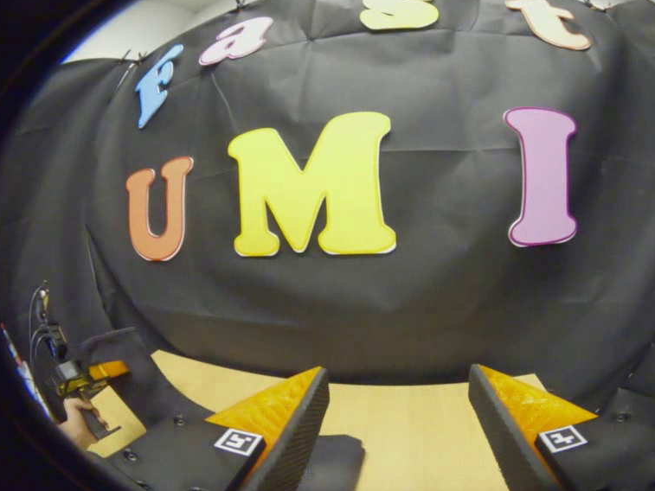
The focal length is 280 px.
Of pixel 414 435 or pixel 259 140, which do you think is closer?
pixel 414 435

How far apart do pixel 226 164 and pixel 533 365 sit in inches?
37.63

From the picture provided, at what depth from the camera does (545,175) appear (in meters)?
0.390

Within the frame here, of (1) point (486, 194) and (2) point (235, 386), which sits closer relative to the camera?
(1) point (486, 194)

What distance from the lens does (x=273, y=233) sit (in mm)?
611

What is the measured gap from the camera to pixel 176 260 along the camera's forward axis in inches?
28.20

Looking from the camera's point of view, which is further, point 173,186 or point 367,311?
point 173,186

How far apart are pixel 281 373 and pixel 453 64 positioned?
3.167 feet

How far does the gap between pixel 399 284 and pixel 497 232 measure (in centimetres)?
23.3

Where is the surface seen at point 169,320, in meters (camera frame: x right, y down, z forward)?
(-0.531, 0.254, 0.765)

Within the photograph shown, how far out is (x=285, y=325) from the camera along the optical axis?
2.095 feet

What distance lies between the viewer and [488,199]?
0.451 m

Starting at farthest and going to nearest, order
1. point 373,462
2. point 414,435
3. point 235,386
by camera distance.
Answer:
1. point 235,386
2. point 414,435
3. point 373,462

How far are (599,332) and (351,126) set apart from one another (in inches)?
32.86

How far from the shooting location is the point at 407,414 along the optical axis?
1.554ft

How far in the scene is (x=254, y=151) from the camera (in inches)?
23.31

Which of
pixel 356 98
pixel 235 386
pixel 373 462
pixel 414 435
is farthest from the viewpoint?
pixel 235 386

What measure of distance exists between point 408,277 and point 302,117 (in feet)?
1.491

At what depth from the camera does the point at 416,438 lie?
1.288ft

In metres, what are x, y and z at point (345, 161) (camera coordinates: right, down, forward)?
(0.030, -0.191, 0.532)

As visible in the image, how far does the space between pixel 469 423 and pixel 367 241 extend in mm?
483

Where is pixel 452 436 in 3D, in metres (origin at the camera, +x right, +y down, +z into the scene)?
(0.211, 0.422, 0.372)

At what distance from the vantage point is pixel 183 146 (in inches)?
26.19
